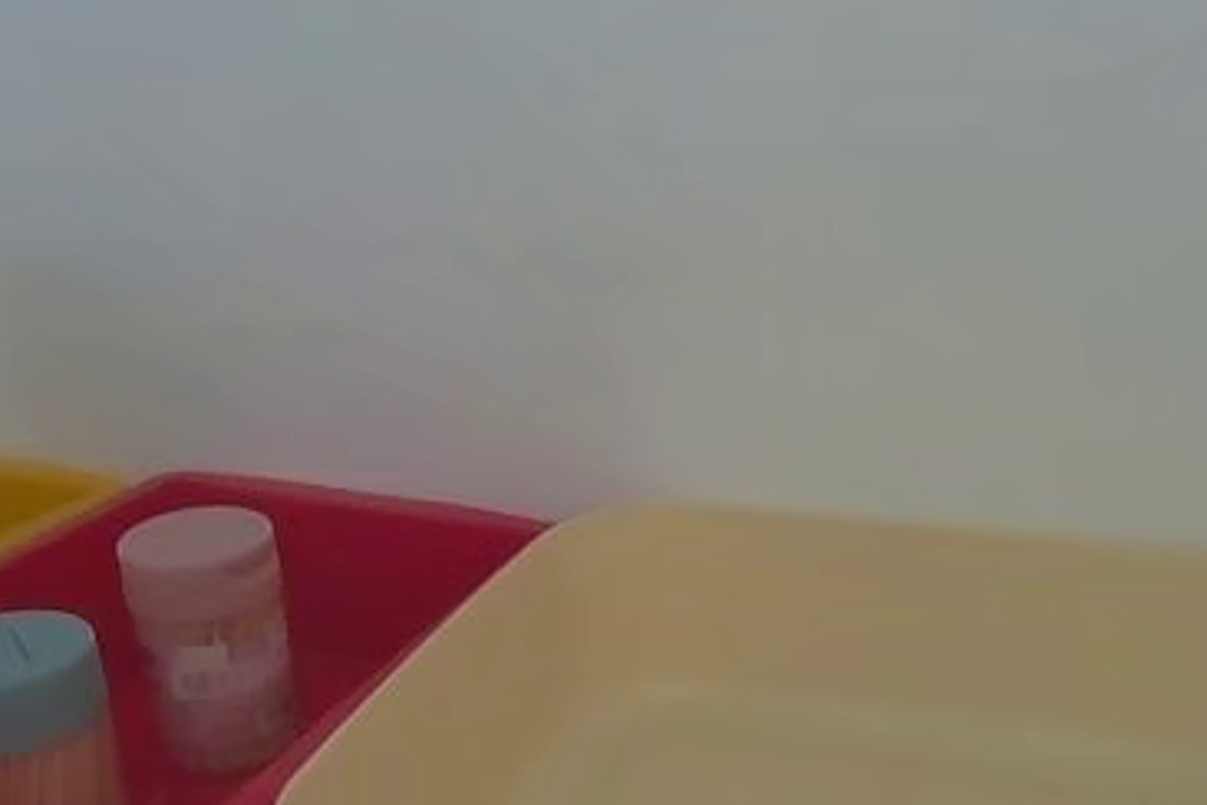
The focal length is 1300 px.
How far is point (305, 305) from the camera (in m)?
0.483
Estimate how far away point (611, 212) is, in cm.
43.6
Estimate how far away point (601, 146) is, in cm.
42.8
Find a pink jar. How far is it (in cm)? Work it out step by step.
Location: (196, 569)
Endpoints: (189, 508), (233, 768)
Span in pixels = √((233 − 189)² + (768 − 508)²) = 264 px
True span ≈ 8.9 cm
Distance = focal length × true span ÷ span in pixels = 1300 × 8.9 ÷ 264 = 43.8 cm
